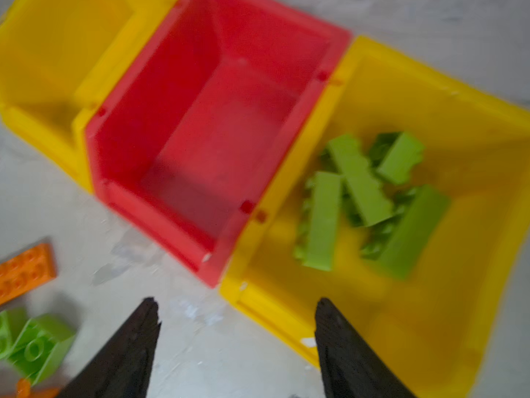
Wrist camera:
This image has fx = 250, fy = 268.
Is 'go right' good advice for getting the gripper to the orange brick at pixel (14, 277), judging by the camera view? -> no
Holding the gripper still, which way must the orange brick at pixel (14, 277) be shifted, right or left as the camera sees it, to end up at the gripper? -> right
